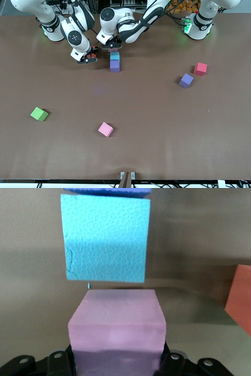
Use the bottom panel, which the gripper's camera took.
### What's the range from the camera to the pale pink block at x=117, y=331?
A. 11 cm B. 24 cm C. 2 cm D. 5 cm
A.

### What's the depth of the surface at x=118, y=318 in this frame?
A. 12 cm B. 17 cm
A.

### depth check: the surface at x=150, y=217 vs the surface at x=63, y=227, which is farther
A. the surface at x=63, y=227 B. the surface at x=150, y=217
B.

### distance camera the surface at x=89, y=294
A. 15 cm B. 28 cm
A.

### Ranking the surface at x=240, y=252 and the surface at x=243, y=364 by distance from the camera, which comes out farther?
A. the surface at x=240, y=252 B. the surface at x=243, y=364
B.

